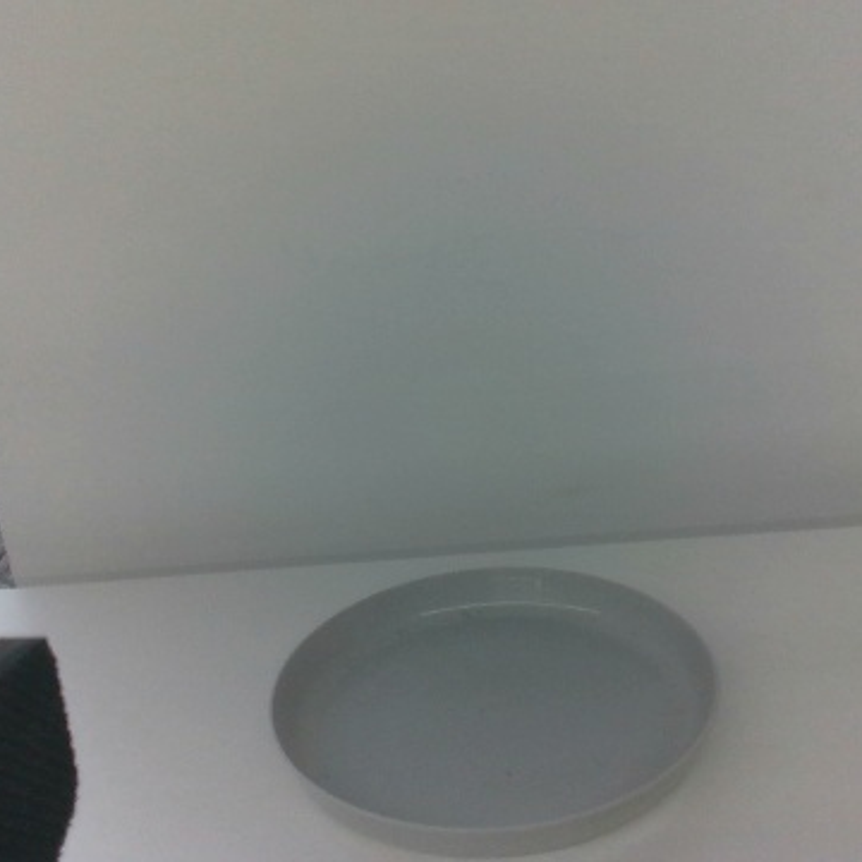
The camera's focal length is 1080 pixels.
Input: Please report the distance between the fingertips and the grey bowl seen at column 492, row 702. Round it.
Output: Around 0.36 m.
